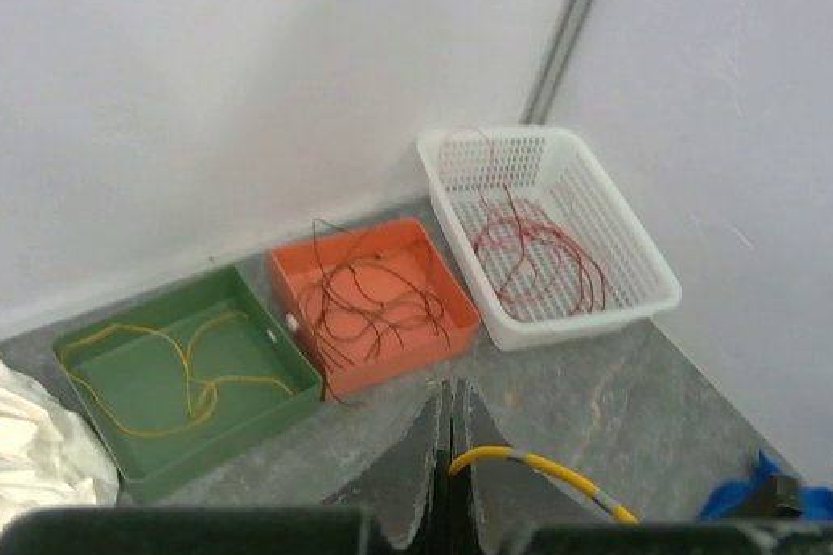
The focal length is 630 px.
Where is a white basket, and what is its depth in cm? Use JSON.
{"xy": [557, 182], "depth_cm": 97.3}
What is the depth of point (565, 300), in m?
0.872
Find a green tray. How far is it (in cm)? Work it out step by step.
Position in the image: (135, 369)
Endpoints: (93, 425), (282, 329)
Size in pixels = sqrt((282 - 93)**2 + (425 - 329)**2) = 212 px
Real size ~ 20.7 cm
Distance = focal length * real size / size in pixels = 630 * 20.7 / 212 = 61.5 cm
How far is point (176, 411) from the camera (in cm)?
65.3
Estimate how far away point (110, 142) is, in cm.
60.0
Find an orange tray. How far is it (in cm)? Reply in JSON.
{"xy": [399, 246], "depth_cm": 84.8}
